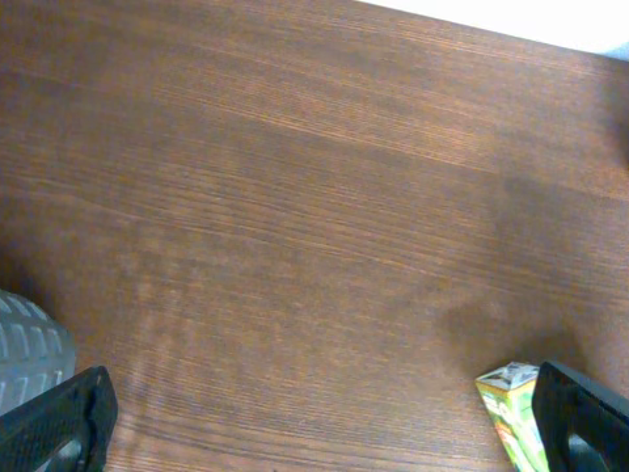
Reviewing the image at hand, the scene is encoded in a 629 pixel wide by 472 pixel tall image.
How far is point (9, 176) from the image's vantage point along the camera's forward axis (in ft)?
1.19

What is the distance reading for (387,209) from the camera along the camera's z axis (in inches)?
14.59

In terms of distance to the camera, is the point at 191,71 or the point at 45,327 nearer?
the point at 45,327

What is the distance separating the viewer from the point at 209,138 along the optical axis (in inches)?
14.87

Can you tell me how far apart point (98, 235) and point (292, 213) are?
16.0 centimetres

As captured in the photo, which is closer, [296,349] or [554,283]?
[296,349]

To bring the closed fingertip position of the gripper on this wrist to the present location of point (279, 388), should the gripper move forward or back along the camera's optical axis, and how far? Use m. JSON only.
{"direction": "forward", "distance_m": 0.237}

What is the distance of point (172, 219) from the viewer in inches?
14.15

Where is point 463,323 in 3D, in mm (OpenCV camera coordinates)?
(124, 73, 351)

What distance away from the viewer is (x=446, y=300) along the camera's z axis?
35.5 centimetres

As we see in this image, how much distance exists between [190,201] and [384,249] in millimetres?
170

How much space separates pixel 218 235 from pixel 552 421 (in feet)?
1.00

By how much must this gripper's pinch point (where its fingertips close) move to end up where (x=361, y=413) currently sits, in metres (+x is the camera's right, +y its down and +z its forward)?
(0.034, 0.105, 0.236)

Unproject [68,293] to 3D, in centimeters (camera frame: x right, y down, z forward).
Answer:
(-19.5, 4.5, 34.2)

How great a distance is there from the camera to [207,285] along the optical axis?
1.143ft

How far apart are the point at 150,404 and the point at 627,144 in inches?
19.03

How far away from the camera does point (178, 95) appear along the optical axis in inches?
15.18

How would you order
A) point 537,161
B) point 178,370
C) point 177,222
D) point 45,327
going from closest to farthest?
point 45,327 < point 178,370 < point 177,222 < point 537,161

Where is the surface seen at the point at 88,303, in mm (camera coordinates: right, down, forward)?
(-179, 53, 341)

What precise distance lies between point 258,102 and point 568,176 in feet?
0.96

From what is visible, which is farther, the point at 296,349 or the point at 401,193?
the point at 401,193

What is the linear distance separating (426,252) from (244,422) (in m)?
0.20

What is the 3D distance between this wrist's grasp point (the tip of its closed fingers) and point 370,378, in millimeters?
259

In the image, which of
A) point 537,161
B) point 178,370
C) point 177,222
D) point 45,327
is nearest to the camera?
point 45,327

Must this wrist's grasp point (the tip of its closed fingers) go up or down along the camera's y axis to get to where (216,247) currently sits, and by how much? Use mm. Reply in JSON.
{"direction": "up", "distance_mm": 25}

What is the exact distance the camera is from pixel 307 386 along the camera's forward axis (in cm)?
33.4

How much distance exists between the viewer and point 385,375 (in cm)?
33.8
